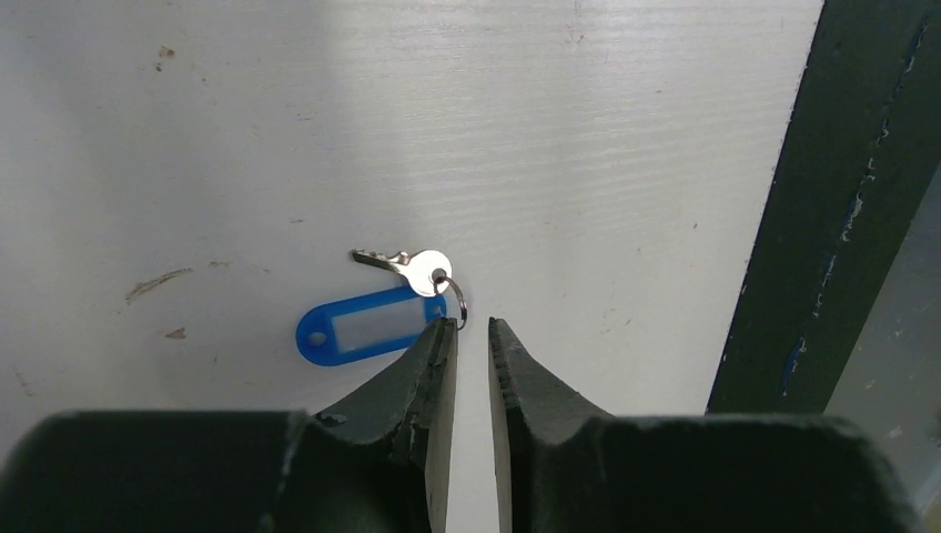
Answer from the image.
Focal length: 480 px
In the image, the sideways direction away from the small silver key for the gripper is right.
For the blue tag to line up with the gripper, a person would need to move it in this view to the right.
